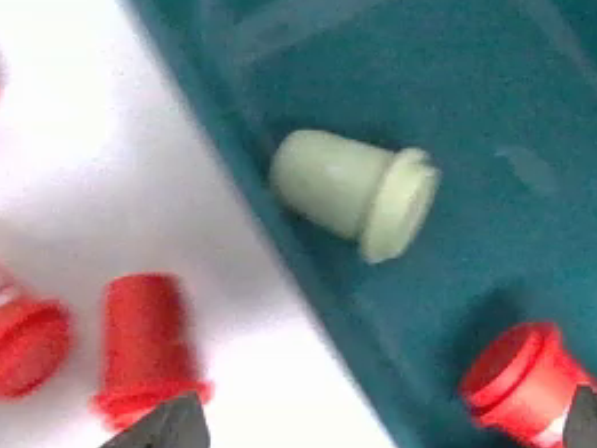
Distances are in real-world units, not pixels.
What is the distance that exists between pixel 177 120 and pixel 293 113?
0.039m

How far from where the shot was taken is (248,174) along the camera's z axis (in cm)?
23.4

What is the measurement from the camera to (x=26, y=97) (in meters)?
0.310

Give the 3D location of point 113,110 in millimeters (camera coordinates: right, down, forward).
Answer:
(-62, -38, 307)

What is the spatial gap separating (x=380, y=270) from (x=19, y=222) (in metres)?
0.121

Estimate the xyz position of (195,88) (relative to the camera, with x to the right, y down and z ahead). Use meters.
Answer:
(-0.027, -0.035, 0.240)

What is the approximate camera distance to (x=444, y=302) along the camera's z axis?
284 millimetres

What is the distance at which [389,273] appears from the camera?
287mm

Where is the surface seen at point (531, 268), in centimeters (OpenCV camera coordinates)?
(7.5, 1.4, 28.5)

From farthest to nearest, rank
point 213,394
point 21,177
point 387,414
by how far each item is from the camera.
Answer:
point 21,177, point 213,394, point 387,414

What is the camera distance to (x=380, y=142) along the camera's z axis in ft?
0.974

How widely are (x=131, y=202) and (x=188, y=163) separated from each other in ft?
0.075

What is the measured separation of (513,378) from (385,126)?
96 mm

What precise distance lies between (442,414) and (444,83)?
4.29 inches

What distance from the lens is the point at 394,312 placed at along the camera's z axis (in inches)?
11.19

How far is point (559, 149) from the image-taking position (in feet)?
0.961

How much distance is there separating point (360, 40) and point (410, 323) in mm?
97

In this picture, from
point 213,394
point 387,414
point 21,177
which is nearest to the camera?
point 387,414

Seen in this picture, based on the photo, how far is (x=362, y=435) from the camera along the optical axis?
0.911ft

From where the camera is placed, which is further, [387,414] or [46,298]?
[46,298]

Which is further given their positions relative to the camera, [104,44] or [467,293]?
[104,44]

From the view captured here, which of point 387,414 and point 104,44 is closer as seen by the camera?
point 387,414

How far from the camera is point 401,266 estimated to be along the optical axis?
0.943 feet
